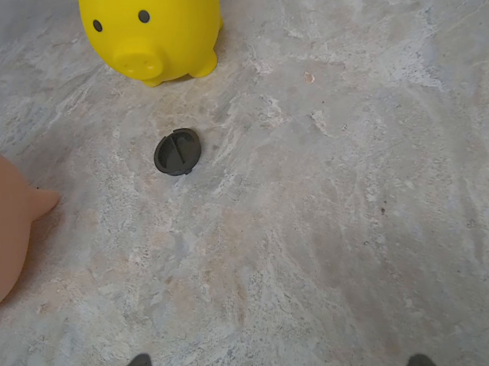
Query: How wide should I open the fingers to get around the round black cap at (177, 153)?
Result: 0.037 m
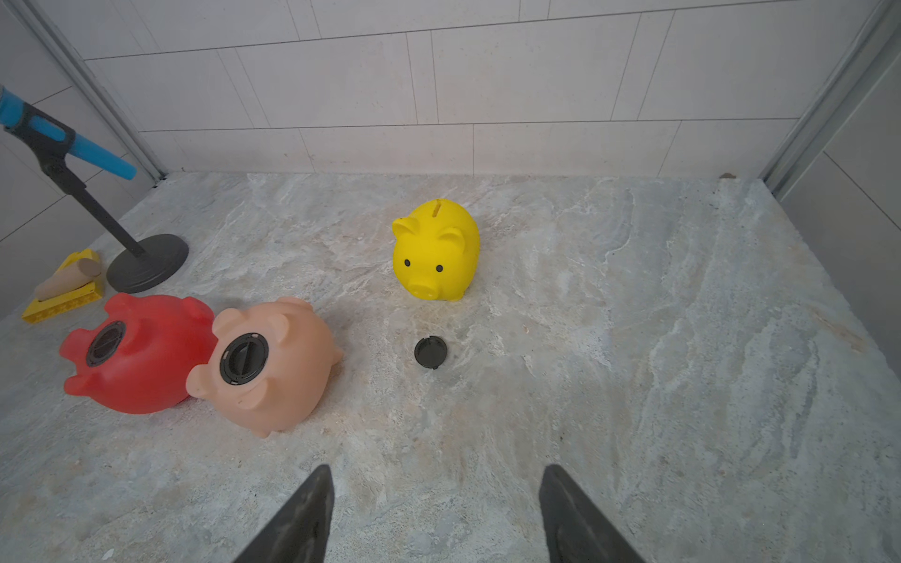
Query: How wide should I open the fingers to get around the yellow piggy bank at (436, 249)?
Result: 0.094 m
